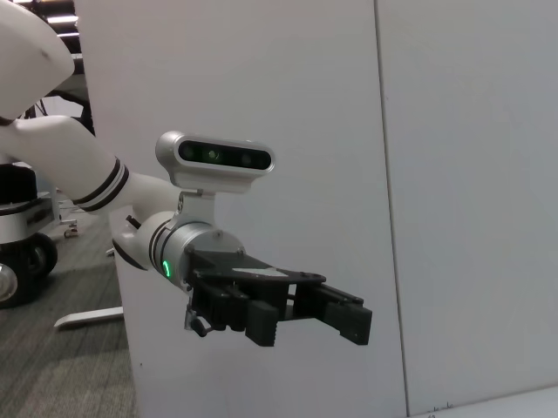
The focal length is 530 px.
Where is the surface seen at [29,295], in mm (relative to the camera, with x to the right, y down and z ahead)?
(-1306, 437, 2724)

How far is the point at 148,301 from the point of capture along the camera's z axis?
2.302ft

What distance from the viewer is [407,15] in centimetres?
69.2

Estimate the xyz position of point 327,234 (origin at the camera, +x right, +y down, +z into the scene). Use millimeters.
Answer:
(59, 34, 730)

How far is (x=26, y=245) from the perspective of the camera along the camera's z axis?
2831 mm

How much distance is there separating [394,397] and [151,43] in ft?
1.973

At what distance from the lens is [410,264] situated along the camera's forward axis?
2.504ft

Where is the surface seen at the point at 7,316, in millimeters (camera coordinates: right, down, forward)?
(-1321, 507, 2539)

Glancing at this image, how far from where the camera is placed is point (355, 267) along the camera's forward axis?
746 millimetres

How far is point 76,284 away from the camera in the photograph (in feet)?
9.519

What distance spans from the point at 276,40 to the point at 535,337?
592 mm

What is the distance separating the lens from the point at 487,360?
0.818 metres

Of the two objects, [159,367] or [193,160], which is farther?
[159,367]

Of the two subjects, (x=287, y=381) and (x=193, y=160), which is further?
(x=287, y=381)

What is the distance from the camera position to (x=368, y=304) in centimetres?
76.0

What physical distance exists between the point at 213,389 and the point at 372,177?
14.55 inches

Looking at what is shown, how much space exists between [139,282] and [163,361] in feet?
0.383

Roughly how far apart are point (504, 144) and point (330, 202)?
260 mm

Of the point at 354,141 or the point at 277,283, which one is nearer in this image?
the point at 277,283

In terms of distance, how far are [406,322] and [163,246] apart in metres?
0.450

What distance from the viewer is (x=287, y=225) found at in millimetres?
718
